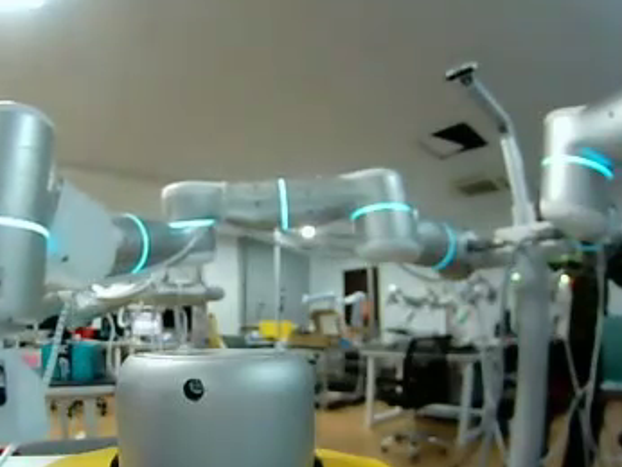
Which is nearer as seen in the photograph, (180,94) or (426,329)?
(180,94)

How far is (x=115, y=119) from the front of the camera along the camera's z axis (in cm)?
275.5

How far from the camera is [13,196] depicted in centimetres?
22.2

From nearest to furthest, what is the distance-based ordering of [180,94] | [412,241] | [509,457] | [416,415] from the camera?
[412,241] < [509,457] < [180,94] < [416,415]

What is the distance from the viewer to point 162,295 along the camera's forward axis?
195.3 centimetres

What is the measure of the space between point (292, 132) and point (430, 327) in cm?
237.9

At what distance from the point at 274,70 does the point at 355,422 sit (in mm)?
3130

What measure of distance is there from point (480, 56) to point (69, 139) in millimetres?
3372

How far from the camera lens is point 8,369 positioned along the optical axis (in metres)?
0.194

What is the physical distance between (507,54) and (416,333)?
2.563 meters

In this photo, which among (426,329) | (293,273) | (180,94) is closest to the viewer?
(180,94)

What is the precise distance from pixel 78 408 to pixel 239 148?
10.382 ft

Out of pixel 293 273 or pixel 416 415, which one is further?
pixel 293 273

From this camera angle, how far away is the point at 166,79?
238.6 centimetres

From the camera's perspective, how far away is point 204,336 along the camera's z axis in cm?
224.7

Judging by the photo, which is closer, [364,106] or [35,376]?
[35,376]

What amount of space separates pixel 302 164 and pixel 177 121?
142.6 cm

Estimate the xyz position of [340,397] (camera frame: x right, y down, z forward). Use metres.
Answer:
(0.411, 1.913, 4.217)

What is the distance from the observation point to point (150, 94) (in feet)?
8.229

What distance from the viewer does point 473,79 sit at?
0.829m

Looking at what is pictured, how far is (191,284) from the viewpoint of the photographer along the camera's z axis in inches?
82.81

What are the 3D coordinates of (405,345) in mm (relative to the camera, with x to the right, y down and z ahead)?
(893, 985, 3314)

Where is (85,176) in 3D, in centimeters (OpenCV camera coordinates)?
(-239.7, -69.7, 360.1)
